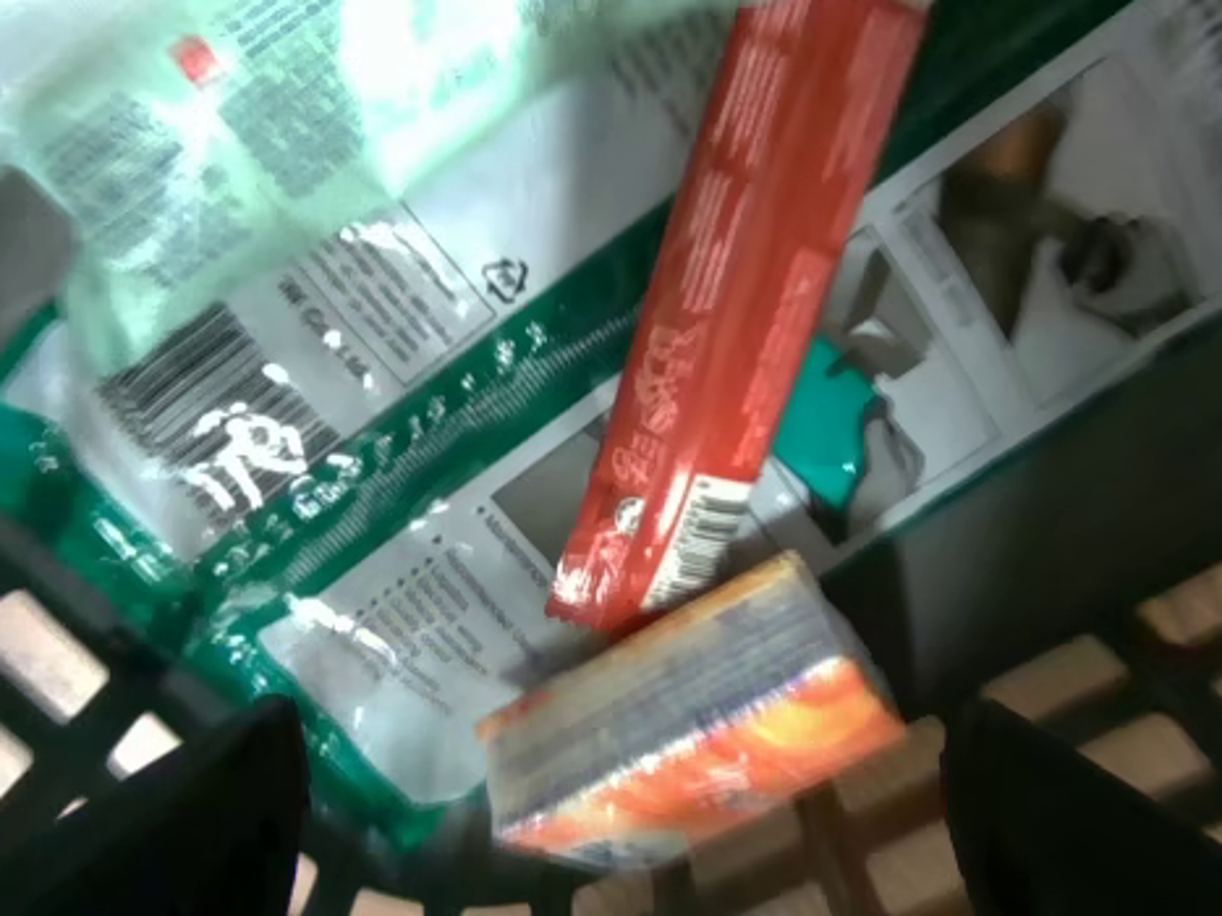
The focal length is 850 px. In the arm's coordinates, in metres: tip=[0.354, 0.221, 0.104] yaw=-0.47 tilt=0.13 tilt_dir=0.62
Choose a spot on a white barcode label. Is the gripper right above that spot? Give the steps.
White barcode label: pixel (713, 509)
Spot straight below the gripper: (592, 502)
Offset right in the image ≈ 0.022 m
Offset up in the image ≈ 0.000 m
Image right, in the arm's axes = (cos(yaw), sin(yaw)) = (cos(-0.47), sin(-0.47)) = (0.892, -0.453)
Image up, in the arm's axes = (-sin(yaw), cos(yaw)) = (0.453, 0.892)
Move = offset right × image right + offset up × image up = 0.022 × (0.892, -0.453) + 0.000 × (0.453, 0.892) = (0.020, -0.010) m
Goal = tip + move = (0.354, 0.221) + (0.020, -0.010) = (0.374, 0.211) m
Distance to move = √(0.020² + (-0.010)²) = 0.022 m
Lined up (within 0.02 m)? 0.022 ≥ 0.02, so no
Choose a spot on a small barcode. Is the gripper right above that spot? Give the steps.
Small barcode: pixel (208, 406)
Spot straight below the gripper: (592, 502)
Offset right in the image ≈ -0.071 m
Offset up in the image ≈ 0.017 m
Image right, in the arm's axes = (cos(yaw), sin(yaw)) = (cos(-0.47), sin(-0.47)) = (0.892, -0.453)
Image up, in the arm's axes = (-sin(yaw), cos(yaw)) = (0.453, 0.892)
Move = offset right × image right + offset up × image up = -0.071 × (0.892, -0.453) + 0.017 × (0.453, 0.892) = (-0.056, 0.047) m
Goal = tip + move = (0.354, 0.221) + (-0.056, 0.047) = (0.298, 0.268) m
Distance to move = √((-0.056)² + 0.047²) = 0.073 m
Lined up (within 0.02 m)? 0.073 ≥ 0.02, so no
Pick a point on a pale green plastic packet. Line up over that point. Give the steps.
Pale green plastic packet: pixel (242, 103)
Spot straight below the gripper: (592, 502)
Offset right in the image ≈ -0.054 m
Offset up in the image ≈ 0.069 m
Image right, in the arm's axes = (cos(yaw), sin(yaw)) = (cos(-0.47), sin(-0.47)) = (0.892, -0.453)
Image up, in the arm's axes = (-sin(yaw), cos(yaw)) = (0.453, 0.892)
Move = offset right × image right + offset up × image up = -0.054 × (0.892, -0.453) + 0.069 × (0.453, 0.892) = (-0.017, 0.086) m
Goal = tip + move = (0.354, 0.221) + (-0.017, 0.086) = (0.337, 0.307) m
Distance to move = √((-0.017)² + 0.086²) = 0.088 m
Already lined up (within 0.02 m)? 0.088 ≥ 0.02, so no
